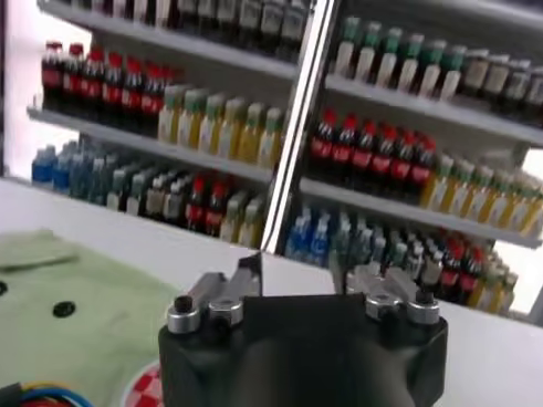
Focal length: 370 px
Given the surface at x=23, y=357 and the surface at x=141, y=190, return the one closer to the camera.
surface at x=23, y=357
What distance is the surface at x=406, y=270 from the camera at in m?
1.29
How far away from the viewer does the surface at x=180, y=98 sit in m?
1.32
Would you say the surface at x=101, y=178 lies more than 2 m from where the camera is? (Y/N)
N
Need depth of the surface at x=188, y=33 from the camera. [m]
1.28
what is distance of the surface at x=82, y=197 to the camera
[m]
1.41
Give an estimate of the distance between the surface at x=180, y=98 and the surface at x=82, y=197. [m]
0.52
